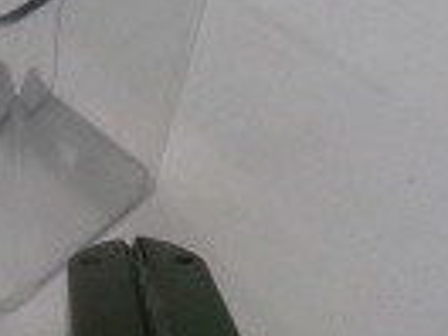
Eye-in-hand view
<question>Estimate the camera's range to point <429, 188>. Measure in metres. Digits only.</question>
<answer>0.21</answer>
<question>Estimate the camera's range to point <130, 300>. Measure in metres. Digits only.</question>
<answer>0.09</answer>
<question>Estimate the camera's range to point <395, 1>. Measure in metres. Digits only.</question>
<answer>0.26</answer>
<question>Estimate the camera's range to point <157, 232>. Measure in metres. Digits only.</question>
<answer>0.19</answer>
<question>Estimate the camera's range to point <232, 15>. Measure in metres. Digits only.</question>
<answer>0.24</answer>
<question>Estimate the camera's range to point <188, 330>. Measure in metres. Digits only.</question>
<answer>0.08</answer>
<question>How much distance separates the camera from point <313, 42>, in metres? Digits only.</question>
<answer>0.24</answer>
